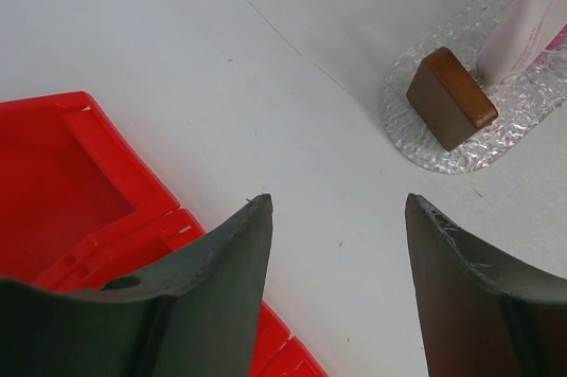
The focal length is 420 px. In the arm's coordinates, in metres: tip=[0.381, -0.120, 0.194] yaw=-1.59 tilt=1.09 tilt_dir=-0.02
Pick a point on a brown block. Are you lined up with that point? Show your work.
Brown block: pixel (452, 104)
Where the gripper would land if lowered straight down: (340, 220)
Gap right in the picture ≈ 0.074 m
Gap up in the picture ≈ 0.071 m
Picture right, in the arm's axes = (cos(yaw), sin(yaw)) = (cos(-1.59), sin(-1.59)) = (-0.019, -1.000)
Picture up, in the arm's axes = (-sin(yaw), cos(yaw)) = (1.000, -0.019)
Move = gap right * picture right + gap up * picture up = 0.074 * (-0.019, -1.000) + 0.071 * (1.000, -0.019) = (0.070, -0.075) m
Goal = tip + move = (0.381, -0.120) + (0.070, -0.075) = (0.451, -0.195) m
Distance to move = sqrt(0.070^2 + (-0.075)^2) = 0.103 m
Lined up (within 0.02 m)? 0.103 >= 0.02, so no
